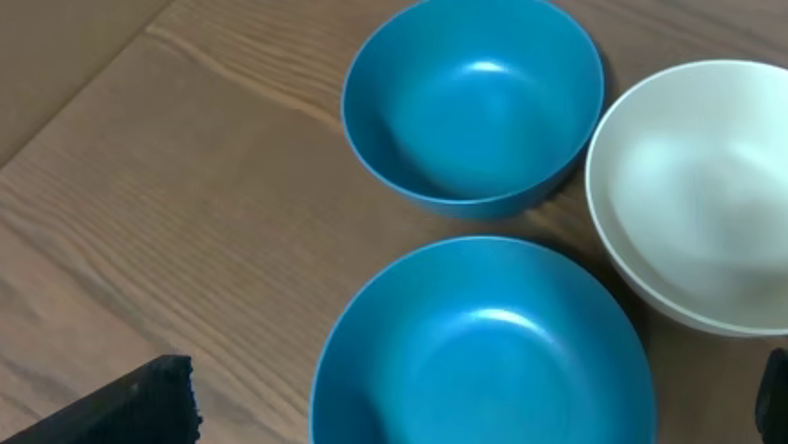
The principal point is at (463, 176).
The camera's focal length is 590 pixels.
Question: State the position of the white cup relative to the fingertips of the gripper as x, y, z values in millimetres, with the camera axes being x right, y down, z forward.
Answer: 188, -27, 293

